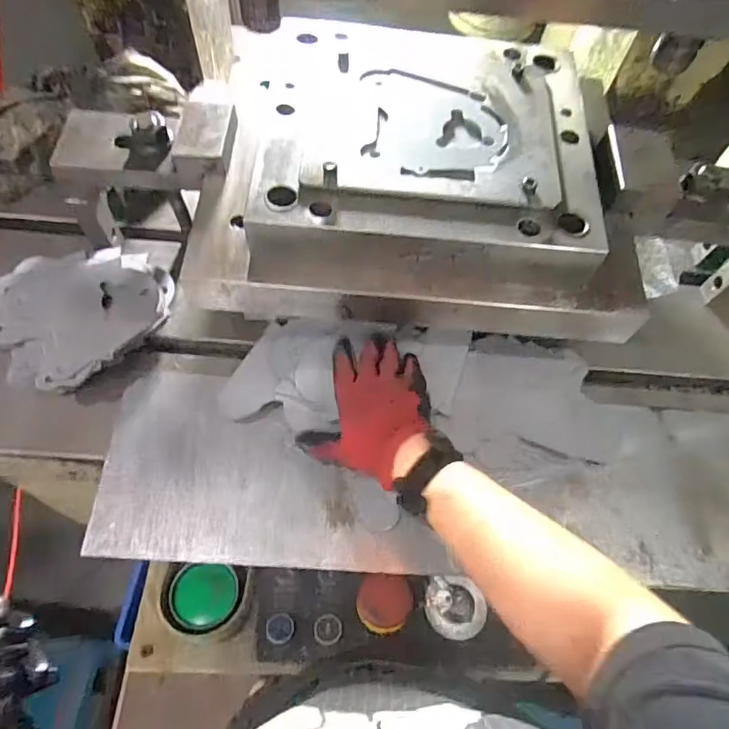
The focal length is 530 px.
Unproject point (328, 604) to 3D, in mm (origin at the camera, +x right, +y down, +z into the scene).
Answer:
(-39, 262, 566)

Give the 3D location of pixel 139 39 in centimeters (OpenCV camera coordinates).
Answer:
(-32.3, -46.6, 77.9)

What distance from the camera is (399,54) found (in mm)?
564

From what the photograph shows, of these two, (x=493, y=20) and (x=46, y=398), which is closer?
(x=46, y=398)

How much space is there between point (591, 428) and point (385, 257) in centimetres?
30.7

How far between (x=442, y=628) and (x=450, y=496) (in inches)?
10.13

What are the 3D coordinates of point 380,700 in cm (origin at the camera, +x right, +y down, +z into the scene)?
(1.1, 23.2, 35.6)

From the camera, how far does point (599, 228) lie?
0.474 m

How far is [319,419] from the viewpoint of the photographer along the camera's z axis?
53.8 centimetres

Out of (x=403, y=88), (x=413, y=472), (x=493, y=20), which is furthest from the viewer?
(x=493, y=20)

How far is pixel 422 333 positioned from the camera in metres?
0.601

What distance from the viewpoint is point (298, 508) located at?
54.3 cm

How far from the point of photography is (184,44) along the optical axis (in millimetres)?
790

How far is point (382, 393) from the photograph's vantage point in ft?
1.611

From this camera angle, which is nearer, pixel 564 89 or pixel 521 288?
pixel 521 288

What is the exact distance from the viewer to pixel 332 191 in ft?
1.556

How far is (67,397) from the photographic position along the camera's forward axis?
57.7 centimetres

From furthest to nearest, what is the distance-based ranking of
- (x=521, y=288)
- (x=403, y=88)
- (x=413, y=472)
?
(x=403, y=88)
(x=521, y=288)
(x=413, y=472)

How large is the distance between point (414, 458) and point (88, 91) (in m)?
0.660

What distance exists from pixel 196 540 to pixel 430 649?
10.81 inches

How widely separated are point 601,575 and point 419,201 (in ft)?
1.103

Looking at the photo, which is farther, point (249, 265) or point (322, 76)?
point (322, 76)

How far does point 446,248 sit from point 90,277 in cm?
38.2
